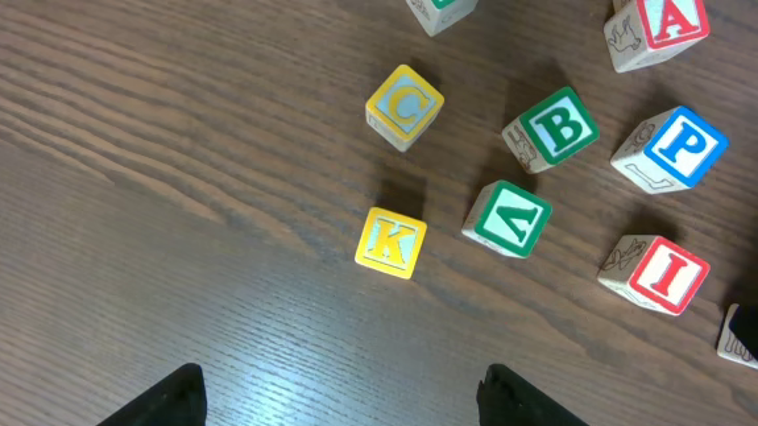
Question: Is it an upward or downward move in the gripper's image to point at the green-faced cube at (554,129)? Answer in JSON.
Answer: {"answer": "up"}

Question: Is the red-faced cube at (654,272) left or right of the gripper, and by how much (centimetres)? Answer in JSON. Positive means left.
Answer: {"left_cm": -15.5}

Question: how far ahead of the gripper tips is the green-faced cube at (554,129) along its axis
In centimetres, please. Answer in JSON.
Answer: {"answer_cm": 14.3}

Question: State the lateral offset of the yellow cube at (393,231) with respect to the gripper tips. In centimetres, please. Answer in JSON. Use signs: + is left.
Answer: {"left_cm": -2.8}

Question: How far away along the pointing direction is the yellow cube at (393,231) from the gripper fingertips (centimetres)? Answer in JSON.
Answer: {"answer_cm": 12.5}

